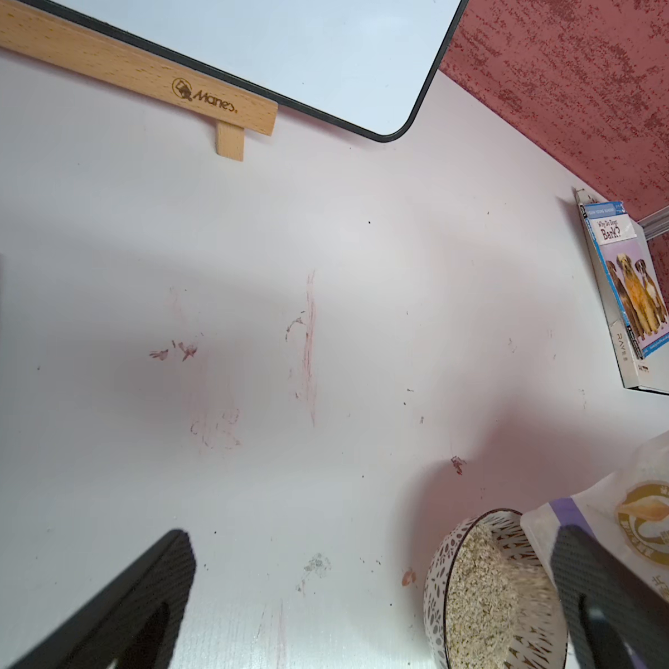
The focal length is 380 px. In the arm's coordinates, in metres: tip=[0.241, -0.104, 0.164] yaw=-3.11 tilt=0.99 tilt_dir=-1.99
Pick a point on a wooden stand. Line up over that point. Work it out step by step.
Wooden stand: at (7, 24)
Where the gripper would land: (224, 518)
Gap right in the image ≈ -0.141 m
Gap up in the image ≈ 0.209 m
Image right, in the arm's axes = (cos(yaw), sin(yaw)) = (cos(-3.11), sin(-3.11)) = (-1.000, -0.032)
Image up, in the arm's axes = (-sin(yaw), cos(yaw)) = (0.032, -1.000)
Move = gap right × image right + gap up × image up = -0.141 × (-1.000, -0.032) + 0.209 × (0.032, -1.000) = (0.148, -0.204) m
New position = tip + move = (0.241, -0.104) + (0.148, -0.204) = (0.389, -0.308) m
Distance to move = √(0.148² + (-0.204)²) = 0.252 m
Lined up before moving (within 0.02 m)? 0.252 ≥ 0.02, so no
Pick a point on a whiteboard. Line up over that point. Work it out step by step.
Whiteboard: at (345, 61)
Where the gripper would land: (224, 518)
Gap right in the image ≈ 0.023 m
Gap up in the image ≈ 0.272 m
Image right, in the arm's axes = (cos(yaw), sin(yaw)) = (cos(-3.11), sin(-3.11)) = (-1.000, -0.032)
Image up, in the arm's axes = (-sin(yaw), cos(yaw)) = (0.032, -1.000)
Move = gap right × image right + gap up × image up = 0.023 × (-1.000, -0.032) + 0.272 × (0.032, -1.000) = (-0.014, -0.273) m
New position = tip + move = (0.241, -0.104) + (-0.014, -0.273) = (0.227, -0.377) m
Distance to move = √((-0.014)² + (-0.273)²) = 0.273 m
Lined up before moving (within 0.02 m)? 0.273 ≥ 0.02, so no
